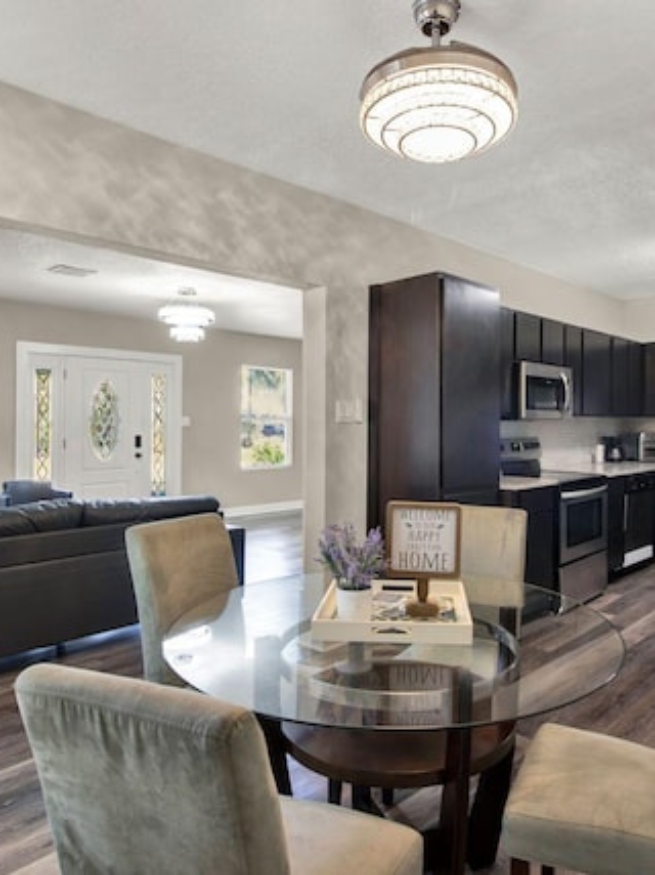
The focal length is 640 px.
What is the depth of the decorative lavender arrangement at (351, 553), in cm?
180.3
